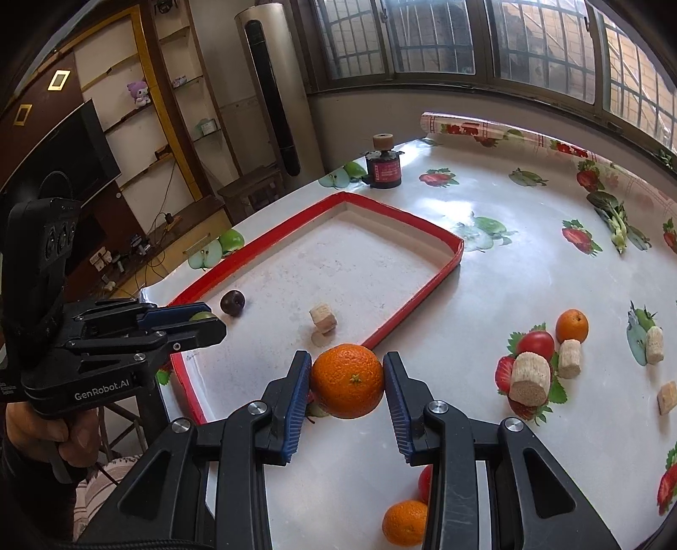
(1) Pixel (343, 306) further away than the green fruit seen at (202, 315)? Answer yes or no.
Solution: Yes.
